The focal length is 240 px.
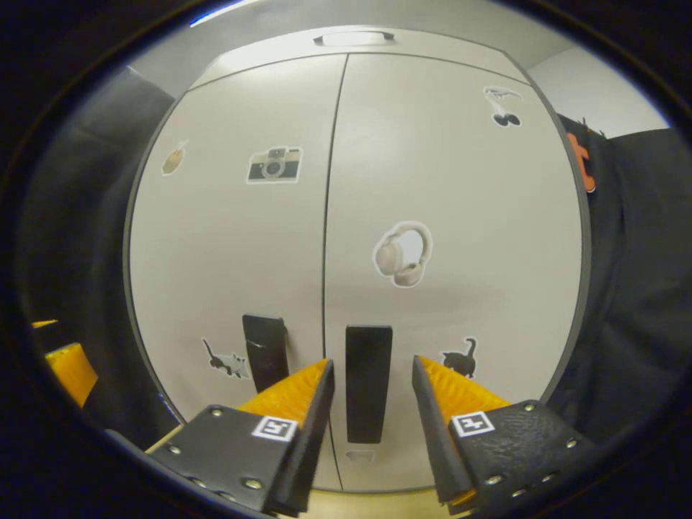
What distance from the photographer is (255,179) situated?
0.181m

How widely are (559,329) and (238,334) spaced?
1.044 ft

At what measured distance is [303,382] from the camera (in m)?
0.115

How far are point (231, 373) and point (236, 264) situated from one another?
130 mm

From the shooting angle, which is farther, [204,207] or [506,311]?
[204,207]

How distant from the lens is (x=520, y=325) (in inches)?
6.20

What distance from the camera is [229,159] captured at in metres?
0.183

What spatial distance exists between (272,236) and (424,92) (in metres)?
0.215

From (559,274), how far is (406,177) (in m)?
0.181

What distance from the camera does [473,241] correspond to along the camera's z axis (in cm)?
16.2

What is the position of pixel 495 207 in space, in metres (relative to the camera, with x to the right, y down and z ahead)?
(0.123, -0.050, 0.159)

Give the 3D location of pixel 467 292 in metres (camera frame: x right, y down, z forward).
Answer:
(0.096, 0.029, 0.163)

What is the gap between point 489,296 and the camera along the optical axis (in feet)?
0.528

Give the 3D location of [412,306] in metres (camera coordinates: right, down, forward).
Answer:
(0.051, 0.041, 0.168)

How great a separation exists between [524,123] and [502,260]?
7.12 inches

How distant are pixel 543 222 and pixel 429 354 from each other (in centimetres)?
17.2

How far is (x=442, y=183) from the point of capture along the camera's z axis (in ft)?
0.538

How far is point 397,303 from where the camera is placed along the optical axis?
170mm

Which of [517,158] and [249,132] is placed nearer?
[517,158]

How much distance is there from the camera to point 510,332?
0.521 feet
